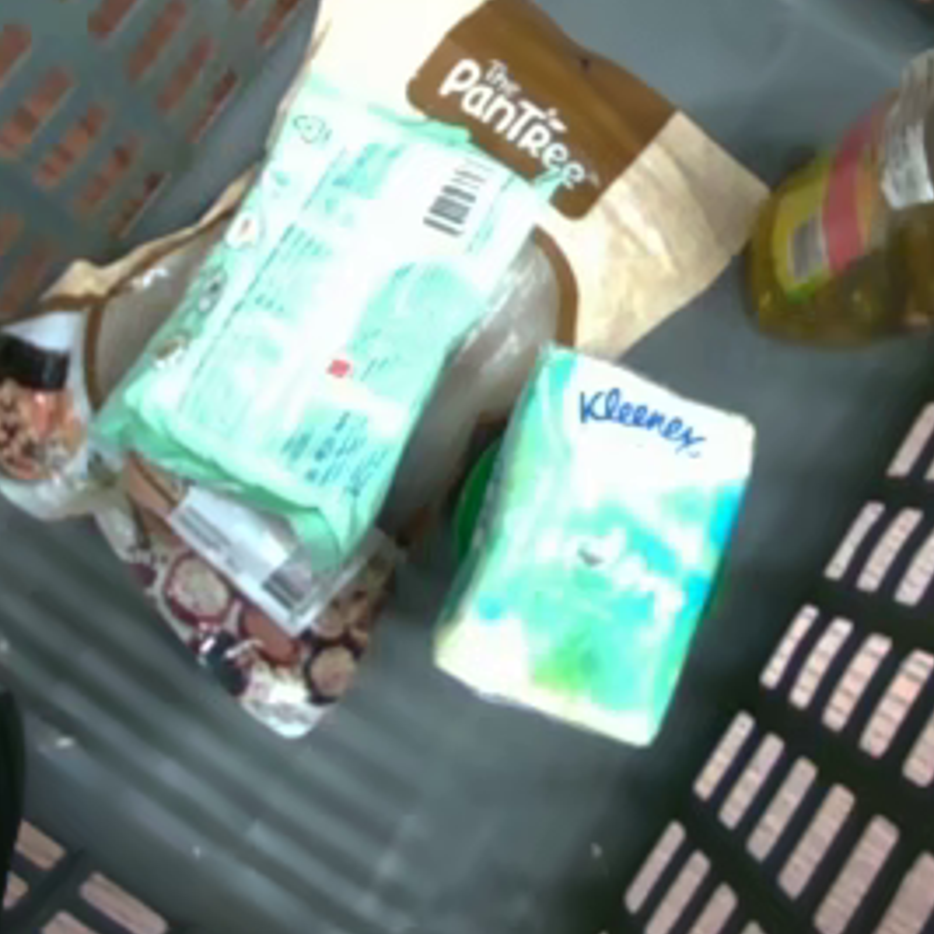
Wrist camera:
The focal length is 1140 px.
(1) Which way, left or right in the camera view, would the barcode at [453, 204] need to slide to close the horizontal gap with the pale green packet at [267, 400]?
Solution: Left
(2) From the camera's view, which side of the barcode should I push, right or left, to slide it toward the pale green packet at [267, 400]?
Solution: Right
